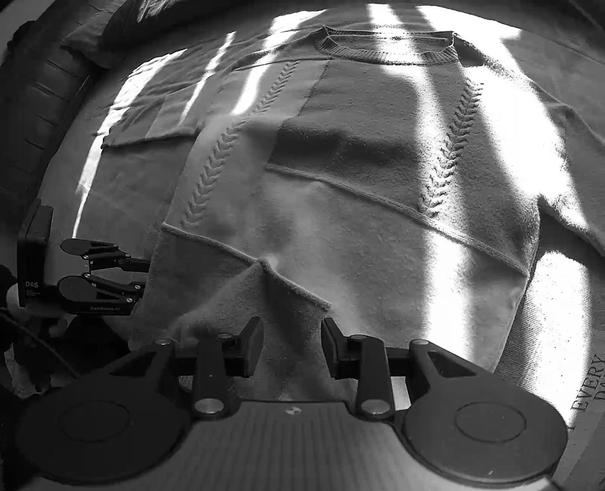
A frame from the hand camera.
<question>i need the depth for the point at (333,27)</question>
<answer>About 33.6 centimetres.</answer>
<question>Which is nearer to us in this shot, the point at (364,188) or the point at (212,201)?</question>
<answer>The point at (364,188).</answer>
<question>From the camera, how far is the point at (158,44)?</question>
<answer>About 64.9 centimetres.</answer>
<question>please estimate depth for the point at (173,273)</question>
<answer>About 31.2 centimetres.</answer>
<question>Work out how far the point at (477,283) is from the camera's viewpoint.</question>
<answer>About 18.9 centimetres.</answer>
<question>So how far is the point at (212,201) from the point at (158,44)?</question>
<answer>About 81.0 centimetres.</answer>
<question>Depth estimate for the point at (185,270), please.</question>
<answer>About 31.0 centimetres.</answer>
